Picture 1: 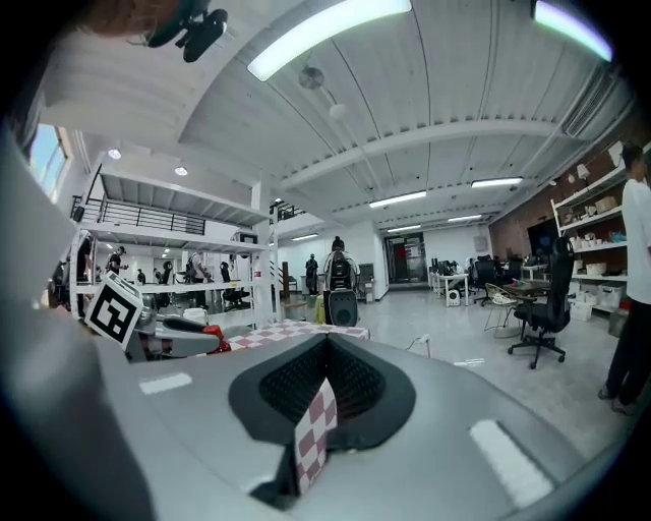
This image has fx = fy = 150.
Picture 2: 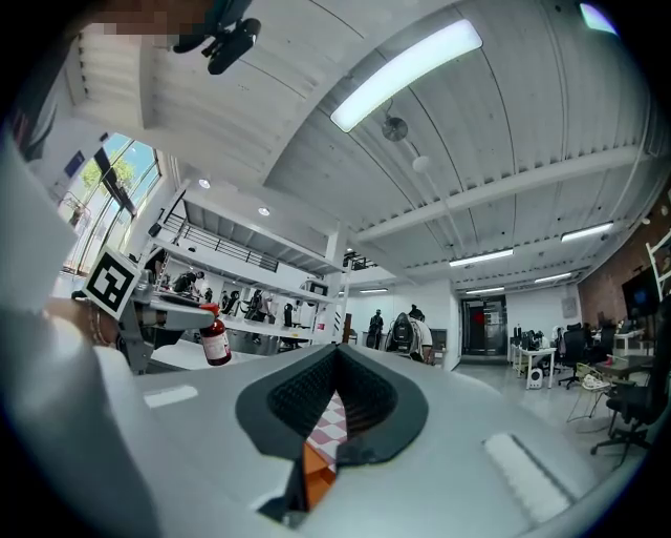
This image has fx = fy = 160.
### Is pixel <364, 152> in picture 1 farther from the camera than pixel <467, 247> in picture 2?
No

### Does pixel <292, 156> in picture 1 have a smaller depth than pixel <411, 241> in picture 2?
Yes

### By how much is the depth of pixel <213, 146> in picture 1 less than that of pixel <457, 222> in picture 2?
1.9 ft

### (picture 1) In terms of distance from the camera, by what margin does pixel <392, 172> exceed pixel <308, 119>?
Roughly 3.6 ft

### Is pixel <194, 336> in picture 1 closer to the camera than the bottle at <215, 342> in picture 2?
Yes

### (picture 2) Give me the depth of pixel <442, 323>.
Roughly 12.0 ft

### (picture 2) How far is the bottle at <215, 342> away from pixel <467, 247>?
Roughly 12.2 ft

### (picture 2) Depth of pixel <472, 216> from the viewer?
Roughly 6.3 ft

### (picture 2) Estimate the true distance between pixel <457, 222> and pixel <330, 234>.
Roughly 6.9 ft

